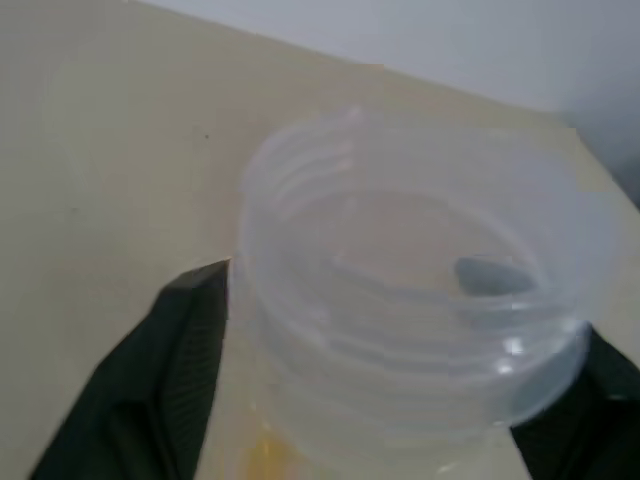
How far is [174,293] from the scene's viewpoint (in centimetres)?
7.2

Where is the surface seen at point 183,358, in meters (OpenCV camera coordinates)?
(-0.022, 0.020, 0.065)

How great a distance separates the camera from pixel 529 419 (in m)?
0.082

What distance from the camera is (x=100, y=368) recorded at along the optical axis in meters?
0.061

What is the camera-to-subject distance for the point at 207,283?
0.254 feet

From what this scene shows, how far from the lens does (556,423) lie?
0.236ft

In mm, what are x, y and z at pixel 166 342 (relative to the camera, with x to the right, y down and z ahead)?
(-24, 17, 63)

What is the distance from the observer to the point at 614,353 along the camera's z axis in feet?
0.238

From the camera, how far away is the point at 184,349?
66 mm

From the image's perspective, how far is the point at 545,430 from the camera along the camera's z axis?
0.245ft

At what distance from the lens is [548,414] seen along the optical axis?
0.246 feet
